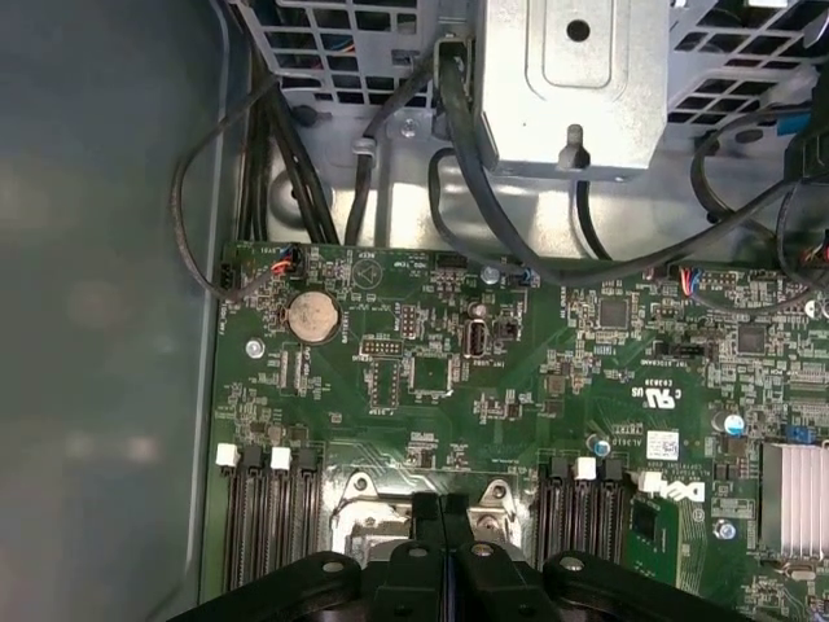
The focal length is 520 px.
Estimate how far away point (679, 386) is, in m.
0.21
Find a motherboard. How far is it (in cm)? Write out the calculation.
Location: (623, 421)
Edge pixels: (211, 420), (820, 442)
Size in the image = sqrt((820 - 211)^2 + (442 - 420)^2) = 609 px
Real size ≈ 24.8 cm
Depth = focal length * real size / size in the image = 520 * 24.8 / 609 = 21.2 cm
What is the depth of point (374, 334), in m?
0.21
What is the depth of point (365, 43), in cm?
17.5
